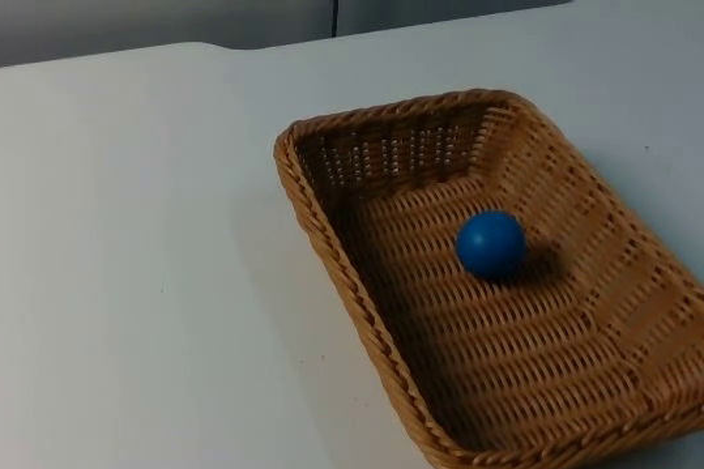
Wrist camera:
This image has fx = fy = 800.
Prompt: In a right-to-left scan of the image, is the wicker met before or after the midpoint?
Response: before

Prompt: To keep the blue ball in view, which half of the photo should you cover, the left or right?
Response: left

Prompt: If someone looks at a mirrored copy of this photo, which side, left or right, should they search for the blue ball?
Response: left

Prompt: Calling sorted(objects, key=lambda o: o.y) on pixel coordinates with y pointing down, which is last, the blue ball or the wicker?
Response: the wicker

